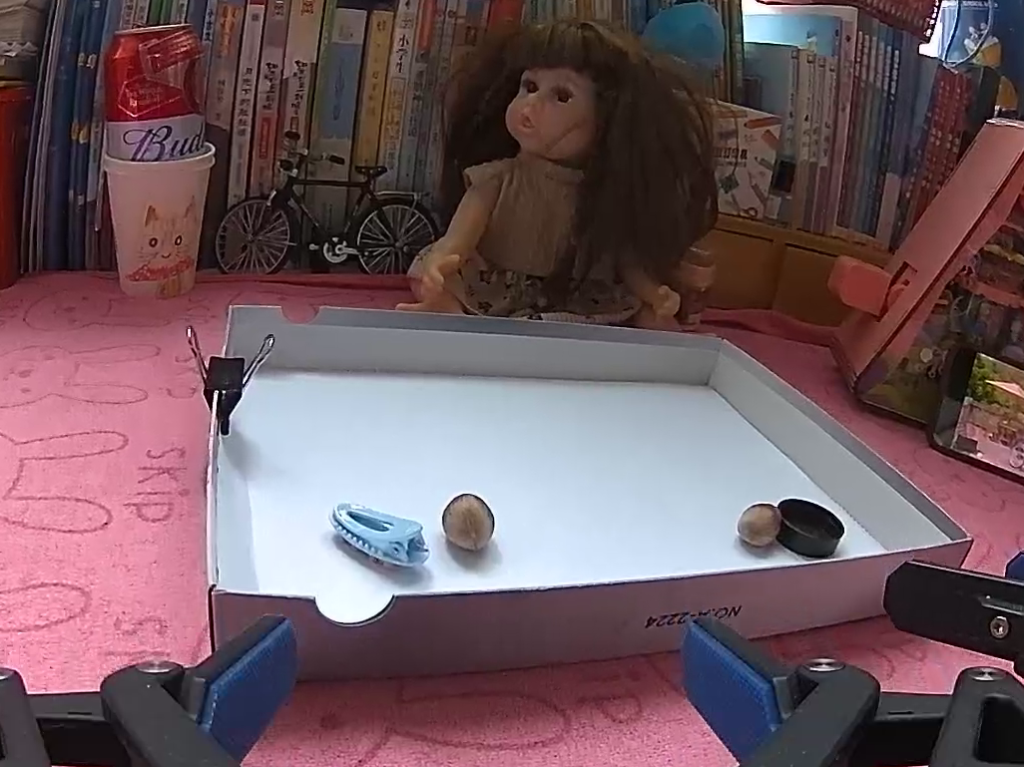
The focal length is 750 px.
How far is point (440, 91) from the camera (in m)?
0.525
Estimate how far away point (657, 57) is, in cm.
43.7
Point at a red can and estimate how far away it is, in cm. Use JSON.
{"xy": [154, 82], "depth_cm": 37.9}
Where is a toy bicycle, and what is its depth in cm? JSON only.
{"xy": [338, 251], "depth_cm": 53.6}
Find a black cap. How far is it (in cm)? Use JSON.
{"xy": [811, 528], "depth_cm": 30.9}
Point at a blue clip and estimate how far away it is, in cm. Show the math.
Location: (377, 533)
Opposite edges: (331, 523), (429, 551)
Size in the image = √((429 − 331)² + (551 − 523)²) = 102 px
Physical size ≈ 3.6 cm
Distance = focal length × physical size / size in the image = 750 × 3.6 / 102 = 26.5 cm
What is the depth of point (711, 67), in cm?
54.7
